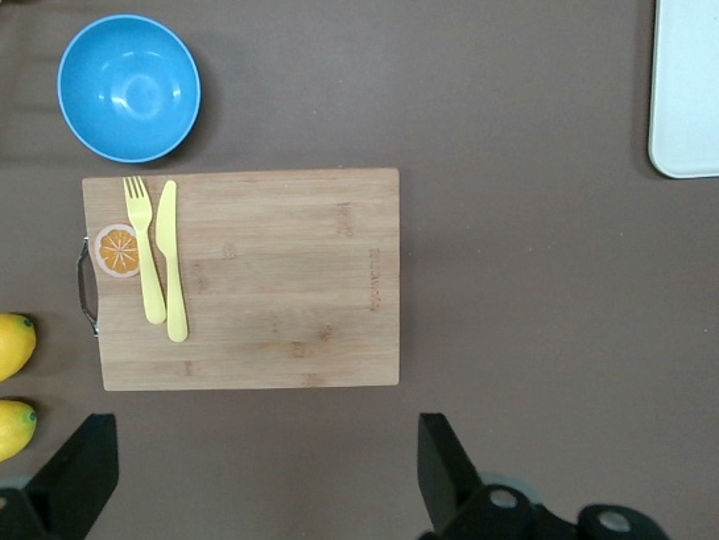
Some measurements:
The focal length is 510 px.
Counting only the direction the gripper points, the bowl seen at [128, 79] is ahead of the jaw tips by 36.1 cm.
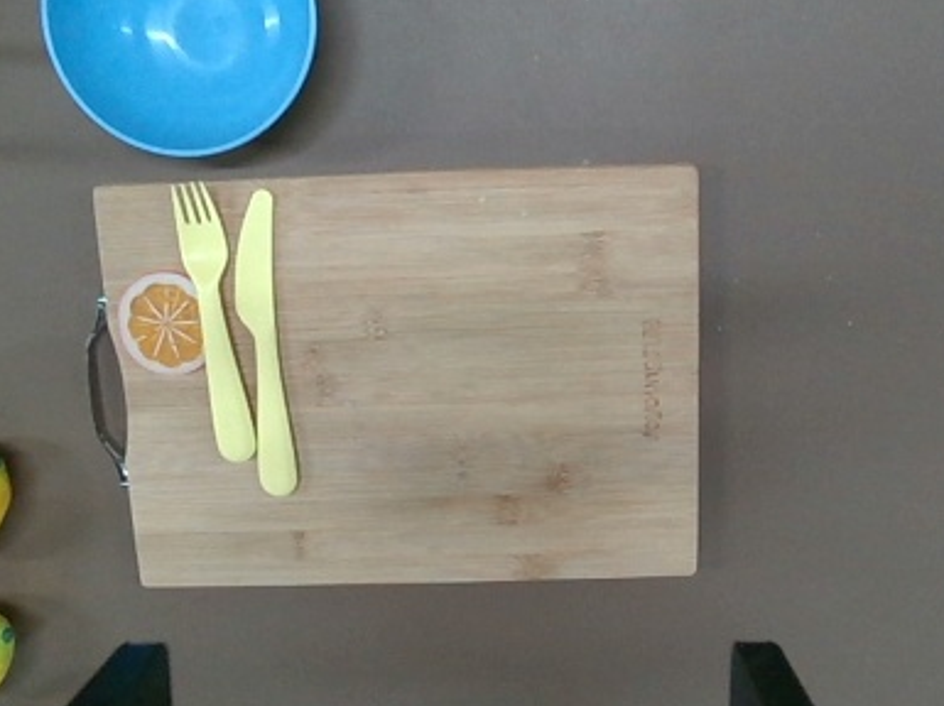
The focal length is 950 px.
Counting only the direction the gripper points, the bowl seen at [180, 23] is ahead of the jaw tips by 34.7 cm.
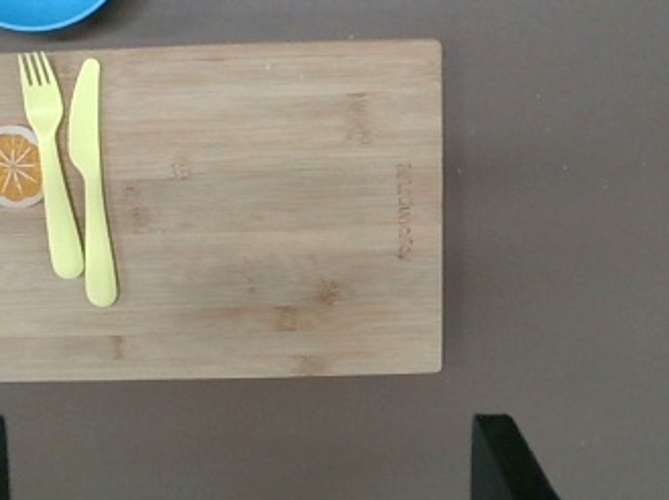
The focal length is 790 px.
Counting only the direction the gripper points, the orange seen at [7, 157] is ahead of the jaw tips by 37.6 cm.
